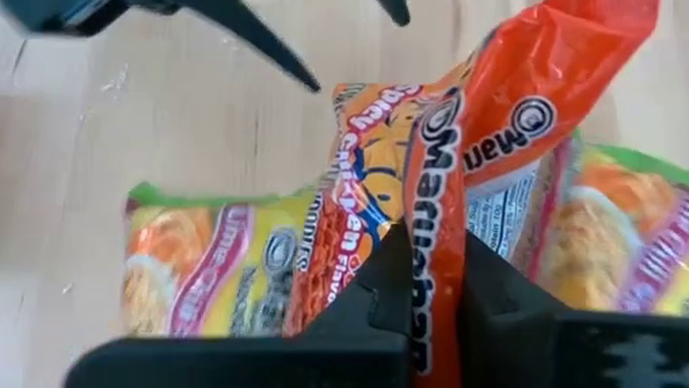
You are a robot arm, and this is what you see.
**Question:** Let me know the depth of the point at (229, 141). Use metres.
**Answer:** About 0.267 metres.

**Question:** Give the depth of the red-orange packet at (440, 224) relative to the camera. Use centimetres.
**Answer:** About 7.8 centimetres.

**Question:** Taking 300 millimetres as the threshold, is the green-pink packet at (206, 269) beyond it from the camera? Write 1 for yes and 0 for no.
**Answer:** 0

